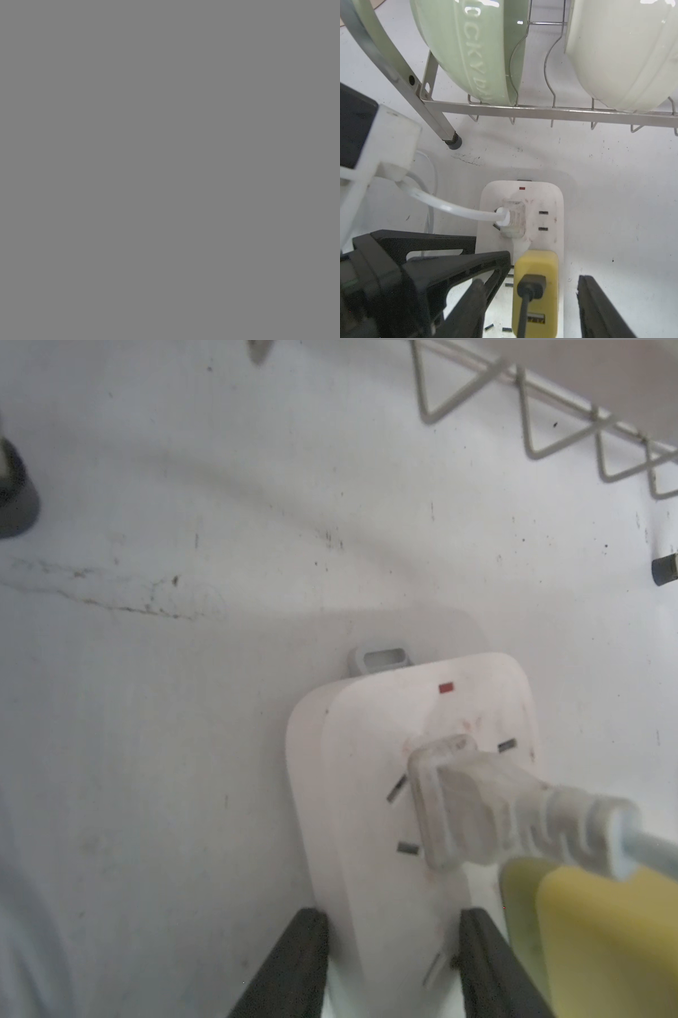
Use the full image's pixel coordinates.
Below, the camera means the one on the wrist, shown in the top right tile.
**Question:** Does the hand's line of travel pass the yellow adapter at (544, 265) at a distance of 4 cm or less? (yes/no)
**Answer:** Yes

**Question:** Tell the distance of the fingers tips to the small red light at (521, 188).
**Answer:** 9.9 cm

